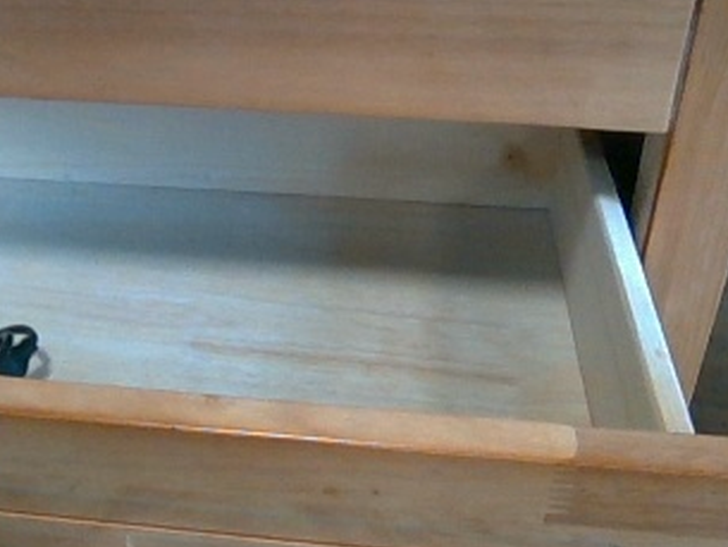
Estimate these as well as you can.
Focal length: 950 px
What's the depth of the drawer at (304, 421) in this frame, in centimetres? Just the number.
24.9

From the camera's point of view, how much farther is the spot at (671, 201) than the spot at (68, 543), in centimetres? Just the number.
12.3

dist the spot at (68, 543) to the drawer at (304, 421), in centimetres? Just the number.
8.5

